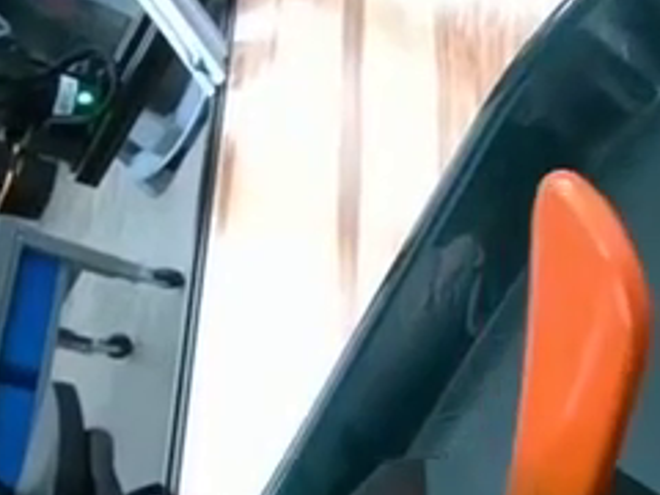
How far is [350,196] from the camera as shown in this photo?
1.065ft

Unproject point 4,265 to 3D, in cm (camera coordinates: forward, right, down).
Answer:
(367.6, -129.0, 8.2)

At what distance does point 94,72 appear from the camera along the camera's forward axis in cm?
72.5

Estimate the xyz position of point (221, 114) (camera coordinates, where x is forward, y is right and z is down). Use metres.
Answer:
(0.515, -0.059, -0.073)

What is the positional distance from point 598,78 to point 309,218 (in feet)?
0.55

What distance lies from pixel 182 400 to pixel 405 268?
219 mm

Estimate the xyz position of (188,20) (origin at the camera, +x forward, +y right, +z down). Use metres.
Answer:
(0.538, -0.080, -0.129)

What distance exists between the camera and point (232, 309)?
40.1cm

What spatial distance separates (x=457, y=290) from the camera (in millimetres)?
226

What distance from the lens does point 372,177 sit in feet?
1.03

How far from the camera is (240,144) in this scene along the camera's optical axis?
1.532 feet

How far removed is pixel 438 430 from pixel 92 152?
578mm

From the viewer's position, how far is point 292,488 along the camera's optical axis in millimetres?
253

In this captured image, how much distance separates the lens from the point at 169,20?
21.35 inches

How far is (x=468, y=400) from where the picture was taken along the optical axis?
0.22 meters

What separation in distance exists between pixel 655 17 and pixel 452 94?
0.311ft
